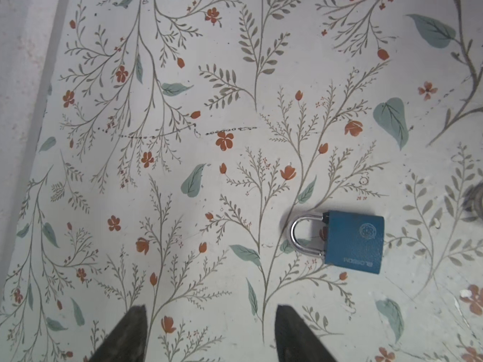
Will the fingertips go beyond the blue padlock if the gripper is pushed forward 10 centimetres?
yes
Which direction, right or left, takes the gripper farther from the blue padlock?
left
